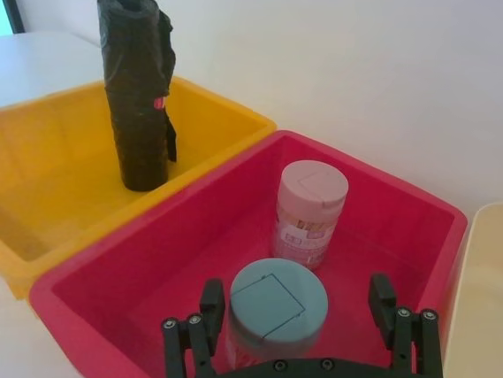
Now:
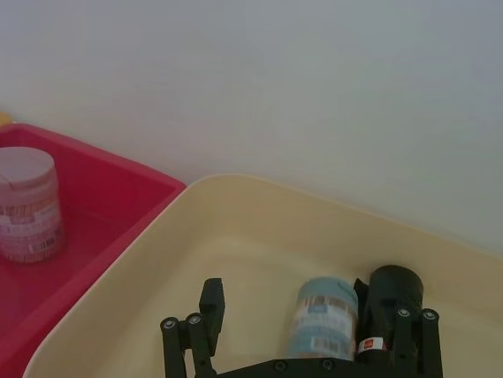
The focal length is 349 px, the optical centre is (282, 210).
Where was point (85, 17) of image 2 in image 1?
[348, 25]
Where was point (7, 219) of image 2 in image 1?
[304, 233]
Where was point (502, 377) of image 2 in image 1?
out of view
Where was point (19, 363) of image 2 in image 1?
out of view
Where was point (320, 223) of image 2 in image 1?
out of view
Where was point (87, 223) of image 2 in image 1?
[335, 234]
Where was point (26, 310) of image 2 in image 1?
hidden
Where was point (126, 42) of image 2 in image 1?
[388, 51]
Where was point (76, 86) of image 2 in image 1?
[314, 91]
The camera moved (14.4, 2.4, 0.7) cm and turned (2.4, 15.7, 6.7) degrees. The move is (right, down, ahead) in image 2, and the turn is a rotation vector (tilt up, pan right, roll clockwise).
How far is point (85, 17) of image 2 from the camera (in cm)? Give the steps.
Same point in image 1: (348, 25)
Lens distortion: small
Without the rotation = (348, 25) rotated by (-2.4, -15.7, -6.7) degrees = (231, 44)
Shift in x = 231 − 85 = 146 px
Pixels from centre = 231 − 282 = -51 px
Depth = (focal length × move right − pixels from centre × move ahead) / shift = (349 × 14.4 − (-51) × 0.7) / 146 = (5025.6 − (-35.7)) / 146 = 5061.3 / 146 = 34.7 cm
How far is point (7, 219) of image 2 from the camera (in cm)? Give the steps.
Same point in image 1: (304, 233)
Lens distortion: small
Without the rotation = (304, 233) rotated by (-2.4, -15.7, -6.7) degrees = (211, 251)
Shift in x = 211 − 7 = 204 px
Pixels from centre = 211 − 282 = -71 px
Depth = (focal length × move right − pixels from centre × move ahead) / shift = (349 × 14.4 − (-71) × 0.7) / 204 = (5025.6 − (-49.7)) / 204 = 5075.3 / 204 = 24.9 cm
